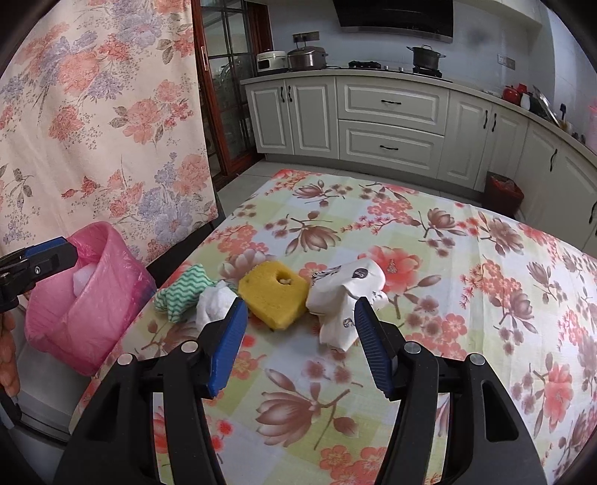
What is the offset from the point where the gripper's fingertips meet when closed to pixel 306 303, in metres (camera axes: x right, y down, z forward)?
(0.005, 0.012, 0.064)

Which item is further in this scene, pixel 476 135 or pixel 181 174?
pixel 476 135

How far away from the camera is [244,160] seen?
1949 mm

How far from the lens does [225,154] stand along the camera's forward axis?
1.800m

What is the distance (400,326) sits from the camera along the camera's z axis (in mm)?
196

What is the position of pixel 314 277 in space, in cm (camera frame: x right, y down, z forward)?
(1.3, 2.8, 21.0)

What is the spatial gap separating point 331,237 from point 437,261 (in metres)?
0.141

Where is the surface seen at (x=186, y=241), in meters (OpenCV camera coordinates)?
(-0.339, -0.014, 0.629)

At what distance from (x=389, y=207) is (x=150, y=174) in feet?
1.753

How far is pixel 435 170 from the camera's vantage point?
1303 millimetres

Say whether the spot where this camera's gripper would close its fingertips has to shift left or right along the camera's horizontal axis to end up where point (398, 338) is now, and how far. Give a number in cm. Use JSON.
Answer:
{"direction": "right", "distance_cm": 3.9}

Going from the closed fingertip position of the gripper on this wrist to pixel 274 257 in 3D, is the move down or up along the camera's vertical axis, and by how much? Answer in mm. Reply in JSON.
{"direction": "up", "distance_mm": 23}

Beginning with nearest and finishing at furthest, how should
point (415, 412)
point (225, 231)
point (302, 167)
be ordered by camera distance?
point (415, 412)
point (225, 231)
point (302, 167)

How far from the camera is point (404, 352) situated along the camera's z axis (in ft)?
0.235

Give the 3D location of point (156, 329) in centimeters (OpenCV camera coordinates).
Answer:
(-16.8, 9.7, 21.9)

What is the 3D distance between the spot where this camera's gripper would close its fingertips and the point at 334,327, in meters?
0.062

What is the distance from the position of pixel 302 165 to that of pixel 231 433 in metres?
1.876

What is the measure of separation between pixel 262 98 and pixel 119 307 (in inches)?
70.20

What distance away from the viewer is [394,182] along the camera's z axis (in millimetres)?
1506

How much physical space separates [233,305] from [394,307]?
0.554 feet

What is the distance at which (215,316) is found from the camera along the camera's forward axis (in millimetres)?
188

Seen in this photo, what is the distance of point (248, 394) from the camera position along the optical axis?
0.550 feet

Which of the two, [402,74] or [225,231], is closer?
[225,231]

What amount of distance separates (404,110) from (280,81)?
900 millimetres

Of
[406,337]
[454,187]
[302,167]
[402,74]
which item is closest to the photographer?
[406,337]

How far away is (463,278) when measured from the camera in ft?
0.726

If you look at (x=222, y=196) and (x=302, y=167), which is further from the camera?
(x=302, y=167)
